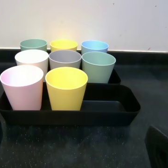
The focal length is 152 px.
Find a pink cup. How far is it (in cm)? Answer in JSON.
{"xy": [21, 87], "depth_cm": 24.1}
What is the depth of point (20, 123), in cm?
28.3
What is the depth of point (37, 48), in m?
0.390
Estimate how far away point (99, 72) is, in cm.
32.9
